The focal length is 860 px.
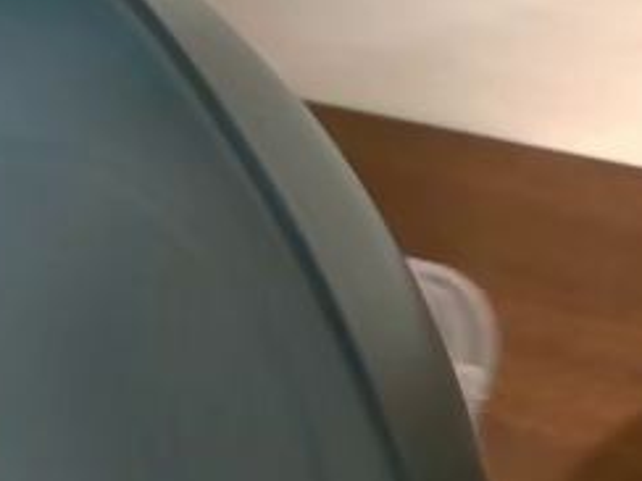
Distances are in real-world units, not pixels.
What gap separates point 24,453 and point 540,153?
35.2 cm

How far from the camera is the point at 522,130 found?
443mm

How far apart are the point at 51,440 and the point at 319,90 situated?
1.239 feet

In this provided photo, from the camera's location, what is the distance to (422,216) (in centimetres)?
44.7

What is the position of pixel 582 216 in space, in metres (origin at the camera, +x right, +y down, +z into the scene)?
(0.134, -0.012, 0.421)

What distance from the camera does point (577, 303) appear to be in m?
0.399

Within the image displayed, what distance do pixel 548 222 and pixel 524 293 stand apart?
0.136ft

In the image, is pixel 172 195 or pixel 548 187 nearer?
pixel 172 195

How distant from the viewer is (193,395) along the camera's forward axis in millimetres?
123

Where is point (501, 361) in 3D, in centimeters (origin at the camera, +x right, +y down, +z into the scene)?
(8.6, 5.7, 39.7)

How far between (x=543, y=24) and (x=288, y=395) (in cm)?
29.6

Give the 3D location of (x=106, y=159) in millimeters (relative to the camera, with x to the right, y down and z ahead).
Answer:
(-28, -11, 122)

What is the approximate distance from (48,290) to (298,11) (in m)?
0.329

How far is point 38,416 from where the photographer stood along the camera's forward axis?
0.461ft

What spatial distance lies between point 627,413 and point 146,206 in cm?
30.6

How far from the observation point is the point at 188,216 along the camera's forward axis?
117mm

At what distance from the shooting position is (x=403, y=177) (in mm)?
462

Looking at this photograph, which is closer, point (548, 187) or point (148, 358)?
point (148, 358)

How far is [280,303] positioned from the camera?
111mm

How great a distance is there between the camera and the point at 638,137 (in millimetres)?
406
